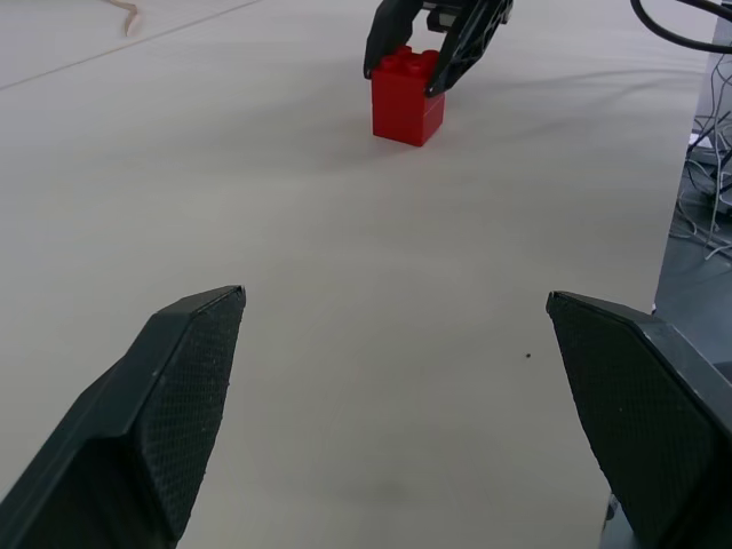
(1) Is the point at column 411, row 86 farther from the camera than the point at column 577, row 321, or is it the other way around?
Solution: the point at column 411, row 86
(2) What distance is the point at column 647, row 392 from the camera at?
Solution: 68 mm
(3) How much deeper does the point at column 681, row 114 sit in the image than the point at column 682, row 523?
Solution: 230 mm
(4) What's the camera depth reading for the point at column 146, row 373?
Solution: 63 mm
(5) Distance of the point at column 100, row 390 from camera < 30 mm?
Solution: no
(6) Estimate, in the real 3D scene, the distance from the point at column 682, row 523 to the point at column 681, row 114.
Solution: 314 mm
